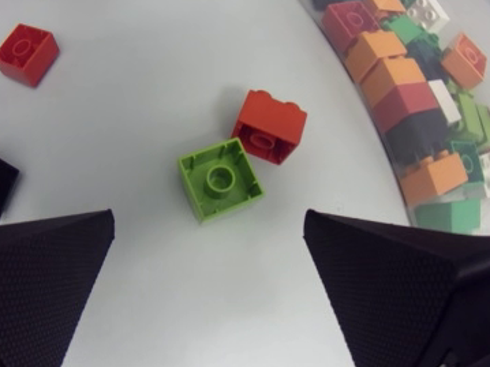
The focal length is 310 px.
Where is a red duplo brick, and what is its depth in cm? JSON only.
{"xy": [269, 127], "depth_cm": 14.4}
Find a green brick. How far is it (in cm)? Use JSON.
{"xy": [220, 182], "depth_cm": 15.0}
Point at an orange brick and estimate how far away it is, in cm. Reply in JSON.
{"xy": [378, 45], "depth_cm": 16.2}
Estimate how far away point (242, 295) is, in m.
0.141
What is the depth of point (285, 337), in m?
0.133
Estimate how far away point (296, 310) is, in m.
0.140
